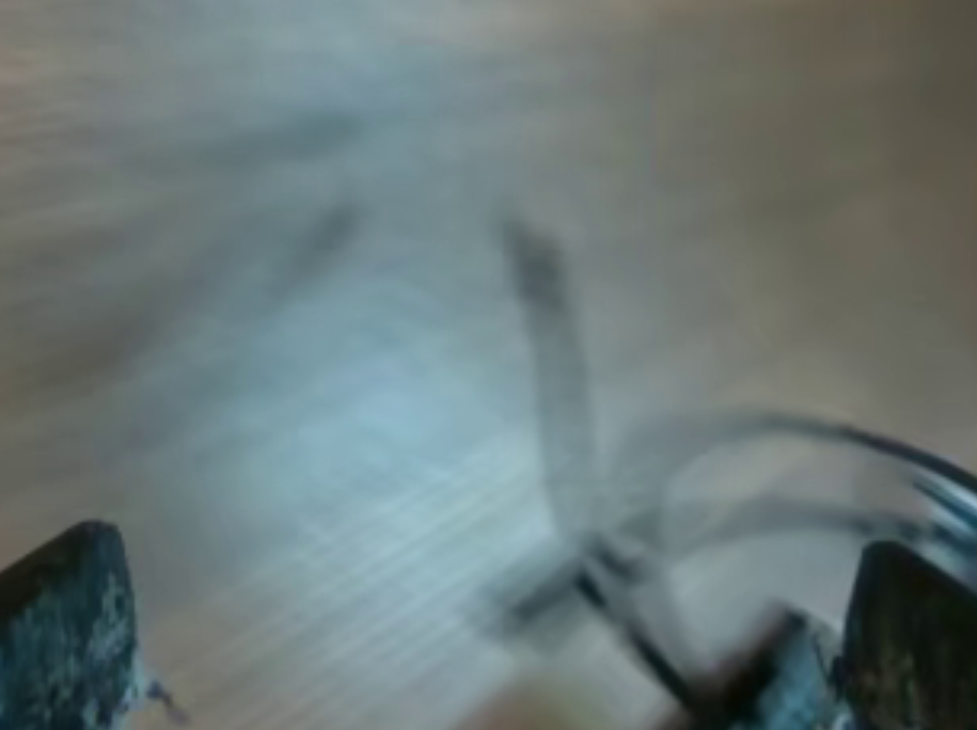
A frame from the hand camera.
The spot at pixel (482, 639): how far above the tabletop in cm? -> The spot at pixel (482, 639) is 0.0cm above the tabletop.
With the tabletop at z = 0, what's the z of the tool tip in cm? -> The tool tip's height over the tabletop is 15.4cm.
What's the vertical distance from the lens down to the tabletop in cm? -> The lens's height over the tabletop is 21.0cm.
